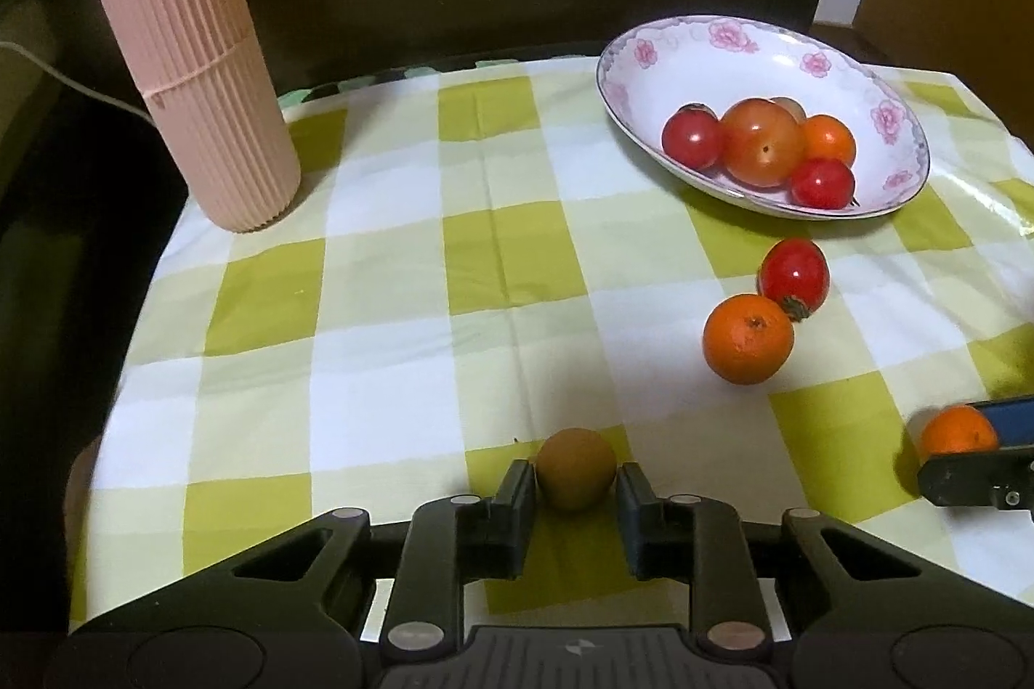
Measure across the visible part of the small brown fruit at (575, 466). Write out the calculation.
Real size ≈ 2.6 cm
Opposite edges: (564, 429), (589, 508)
Size in pixels = sqrt((589 - 564)^2 + (508 - 429)^2) = 83 px
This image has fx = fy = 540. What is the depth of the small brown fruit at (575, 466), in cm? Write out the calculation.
Depth = focal length * real size / size in pixels = 540 * 2.6 / 83 = 16.9 cm
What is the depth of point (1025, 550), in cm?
16.0
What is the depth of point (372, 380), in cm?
19.4
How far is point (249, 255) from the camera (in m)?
0.226
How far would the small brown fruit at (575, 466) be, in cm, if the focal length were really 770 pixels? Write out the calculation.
Depth = focal length * real size / size in pixels = 770 * 2.6 / 83 = 24.1 cm
